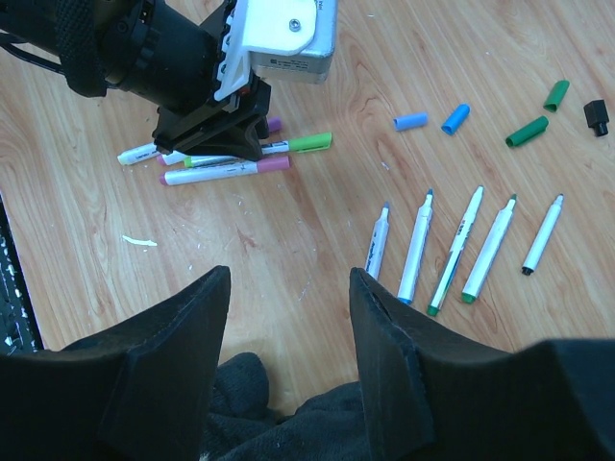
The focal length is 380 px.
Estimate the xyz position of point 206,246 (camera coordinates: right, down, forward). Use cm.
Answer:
(-9.1, 1.7, 34.6)

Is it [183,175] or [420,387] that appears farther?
[183,175]

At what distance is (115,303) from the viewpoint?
13.27 inches

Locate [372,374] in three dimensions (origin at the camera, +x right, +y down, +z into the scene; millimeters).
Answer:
(18, 39, 101)

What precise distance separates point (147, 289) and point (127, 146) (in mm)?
142

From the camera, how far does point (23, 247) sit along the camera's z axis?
1.138 ft

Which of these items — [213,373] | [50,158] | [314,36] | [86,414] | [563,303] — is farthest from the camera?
[50,158]

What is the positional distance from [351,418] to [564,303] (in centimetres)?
22.3

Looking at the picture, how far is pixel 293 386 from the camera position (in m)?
0.323

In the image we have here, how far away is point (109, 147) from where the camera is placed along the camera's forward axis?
364 mm

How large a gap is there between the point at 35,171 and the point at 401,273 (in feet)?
1.194

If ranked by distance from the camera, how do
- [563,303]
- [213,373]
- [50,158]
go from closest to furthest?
1. [213,373]
2. [563,303]
3. [50,158]

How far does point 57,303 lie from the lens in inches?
13.28

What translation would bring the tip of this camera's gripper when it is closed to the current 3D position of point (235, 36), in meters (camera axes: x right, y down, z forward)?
(-0.030, -0.121, 0.048)

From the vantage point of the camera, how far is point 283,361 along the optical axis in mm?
327

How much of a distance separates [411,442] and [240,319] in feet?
0.912

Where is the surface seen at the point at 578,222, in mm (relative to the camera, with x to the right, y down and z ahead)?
(257, -5, 347)

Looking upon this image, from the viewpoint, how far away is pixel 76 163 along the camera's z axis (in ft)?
1.186

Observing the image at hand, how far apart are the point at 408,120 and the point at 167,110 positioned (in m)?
0.219

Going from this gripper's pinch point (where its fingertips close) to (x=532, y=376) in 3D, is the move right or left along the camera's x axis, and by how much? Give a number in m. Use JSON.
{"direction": "right", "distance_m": 0.029}

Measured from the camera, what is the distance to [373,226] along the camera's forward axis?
13.69 inches

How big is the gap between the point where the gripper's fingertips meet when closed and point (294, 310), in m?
0.194

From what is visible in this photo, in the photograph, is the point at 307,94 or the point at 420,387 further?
the point at 307,94

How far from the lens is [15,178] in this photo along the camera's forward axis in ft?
1.179

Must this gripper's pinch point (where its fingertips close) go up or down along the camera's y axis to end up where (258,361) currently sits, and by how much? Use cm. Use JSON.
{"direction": "down", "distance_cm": 8.7}

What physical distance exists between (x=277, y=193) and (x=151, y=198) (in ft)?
0.394
